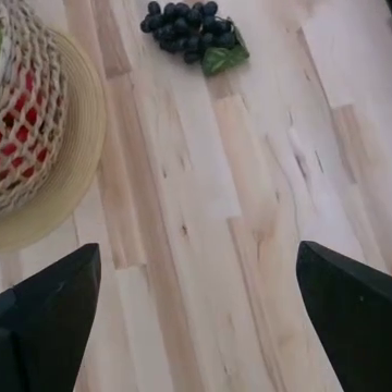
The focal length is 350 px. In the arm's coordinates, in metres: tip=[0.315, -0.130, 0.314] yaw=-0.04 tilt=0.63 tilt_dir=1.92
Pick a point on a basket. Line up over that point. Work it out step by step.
Basket: at (10, 142)
Where the gripper would land: (250, 272)
Gap right in the picture ≈ -0.228 m
Gap up in the picture ≈ 0.129 m
Picture right, in the arm's axes = (cos(yaw), sin(yaw)) = (cos(-0.04), sin(-0.04)) = (0.999, -0.040)
Picture up, in the arm's axes = (-sin(yaw), cos(yaw)) = (0.040, 0.999)
Move = gap right × picture right + gap up × picture up = -0.228 × (0.999, -0.040) + 0.129 × (0.040, 0.999) = (-0.223, 0.138) m
New position = tip + move = (0.315, -0.130) + (-0.223, 0.138) = (0.092, 0.008) m
Distance to move = √((-0.223)² + 0.138²) = 0.262 m
Lined up before the move (within 0.02 m)? 0.262 ≥ 0.02, so no
